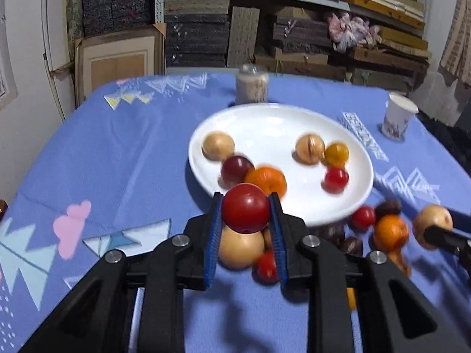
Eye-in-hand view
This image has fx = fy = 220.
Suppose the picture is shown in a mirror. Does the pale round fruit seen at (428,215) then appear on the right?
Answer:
No.
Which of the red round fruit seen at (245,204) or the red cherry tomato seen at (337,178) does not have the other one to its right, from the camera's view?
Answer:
The red cherry tomato.
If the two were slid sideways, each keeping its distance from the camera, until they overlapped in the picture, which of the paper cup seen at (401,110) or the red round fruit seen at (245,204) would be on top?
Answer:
The red round fruit.
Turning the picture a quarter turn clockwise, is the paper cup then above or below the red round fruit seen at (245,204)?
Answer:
Below.
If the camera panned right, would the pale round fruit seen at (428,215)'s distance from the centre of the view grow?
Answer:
No.
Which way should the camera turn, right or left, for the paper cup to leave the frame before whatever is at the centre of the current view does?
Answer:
Left.
